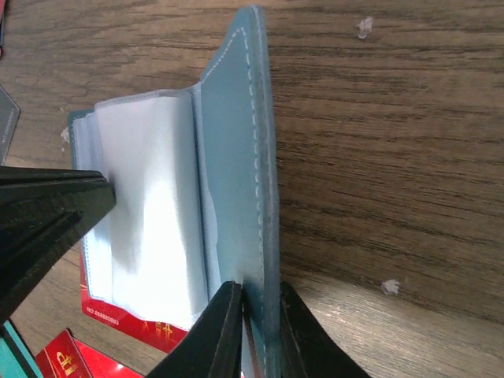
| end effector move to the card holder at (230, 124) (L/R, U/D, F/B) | 0 inches to the left; 2 inches up; 1 inch forward |
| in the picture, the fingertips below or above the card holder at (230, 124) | below |
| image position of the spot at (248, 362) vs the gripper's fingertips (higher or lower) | lower |
